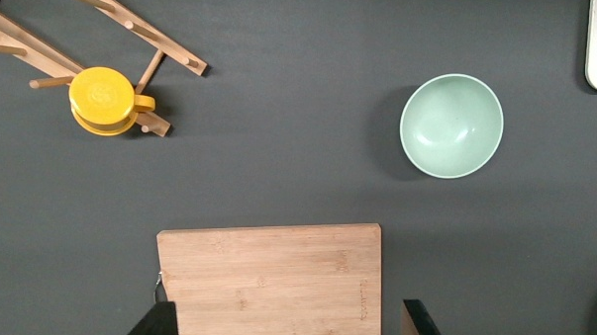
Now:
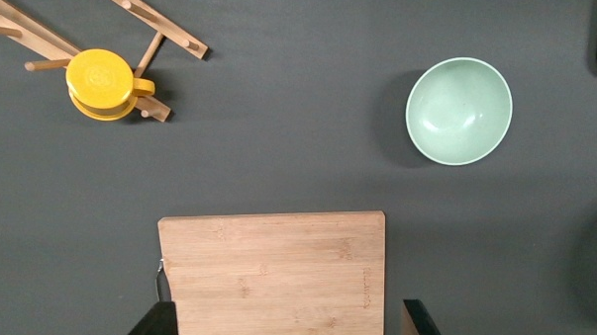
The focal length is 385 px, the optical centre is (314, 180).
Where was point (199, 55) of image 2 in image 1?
[198, 72]
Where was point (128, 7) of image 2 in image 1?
[130, 27]
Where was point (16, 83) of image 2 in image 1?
[19, 99]
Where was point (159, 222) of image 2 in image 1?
[158, 235]
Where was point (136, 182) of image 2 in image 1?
[135, 195]
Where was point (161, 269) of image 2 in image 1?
[160, 282]
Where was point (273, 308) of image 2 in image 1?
[271, 321]
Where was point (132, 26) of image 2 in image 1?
[133, 44]
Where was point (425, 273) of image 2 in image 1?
[421, 285]
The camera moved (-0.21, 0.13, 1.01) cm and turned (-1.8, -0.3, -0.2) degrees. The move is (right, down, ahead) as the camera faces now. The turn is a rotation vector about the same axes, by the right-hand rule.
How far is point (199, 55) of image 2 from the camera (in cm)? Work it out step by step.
Match in image 1: (198, 72)
Lens distortion: small
With the camera's turn undone = (198, 72) rotated by (1.8, 0.3, 0.2) degrees = (200, 59)
Shift in y = 59 - 55 = 4 px, too small to triangulate
Depth by eye ~ 50.5 cm
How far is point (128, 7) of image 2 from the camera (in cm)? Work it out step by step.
Match in image 1: (130, 27)
Lens distortion: small
With the camera's turn undone = (130, 27) rotated by (1.8, 0.3, 0.2) degrees = (131, 13)
Shift in y = 13 - 7 = 6 px, too small to triangulate
Depth by eye ~ 38.9 cm
